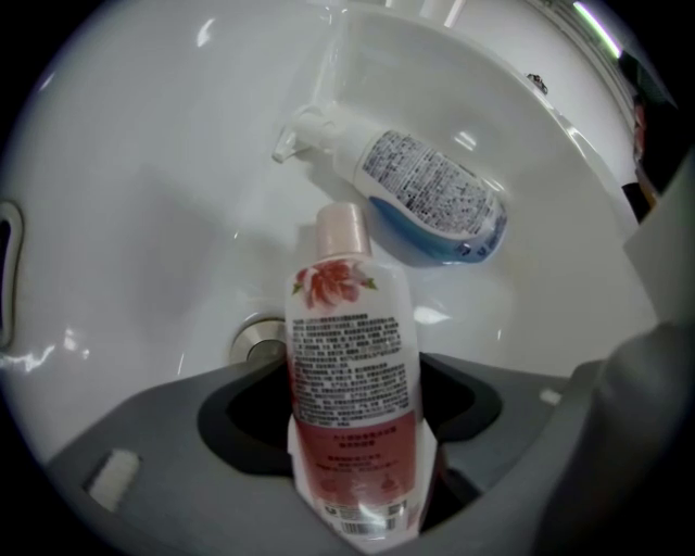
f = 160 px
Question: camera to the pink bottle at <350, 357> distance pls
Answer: 7 cm.

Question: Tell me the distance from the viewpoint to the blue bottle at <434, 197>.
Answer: I'd estimate 8 cm.

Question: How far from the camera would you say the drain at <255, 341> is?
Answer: Close to 9 cm.

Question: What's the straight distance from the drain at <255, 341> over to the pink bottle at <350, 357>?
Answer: Around 7 cm.

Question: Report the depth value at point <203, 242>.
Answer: I'd estimate 8 cm.

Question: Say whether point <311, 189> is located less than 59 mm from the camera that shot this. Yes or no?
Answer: no

